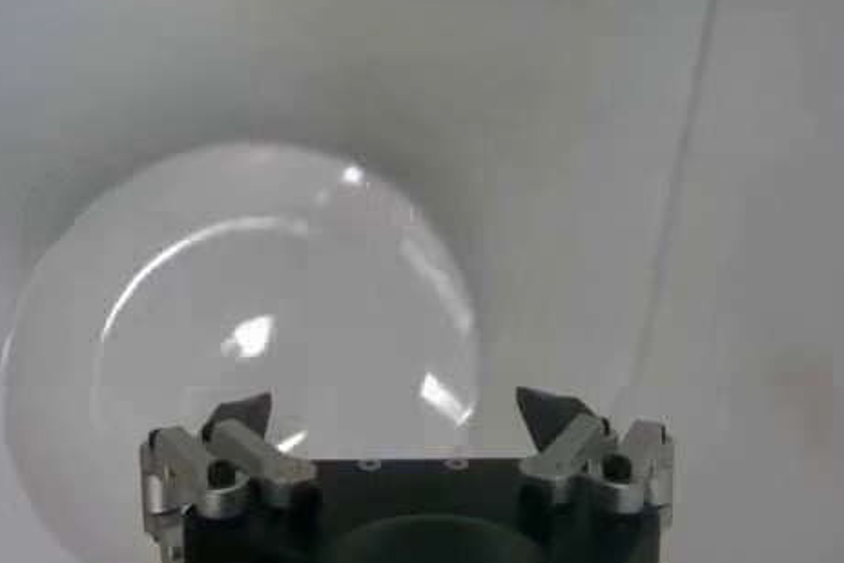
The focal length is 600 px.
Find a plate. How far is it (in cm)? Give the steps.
Pixel: (254, 274)
Edges: (7, 444), (441, 245)
Size in the image = sqrt((441 - 7)^2 + (444 - 245)^2) = 477 px
Real size ≈ 30.7 cm
Depth = focal length * real size / size in the image = 600 * 30.7 / 477 = 38.6 cm
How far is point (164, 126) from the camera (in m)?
0.39
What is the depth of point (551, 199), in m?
0.48
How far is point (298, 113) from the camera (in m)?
0.42
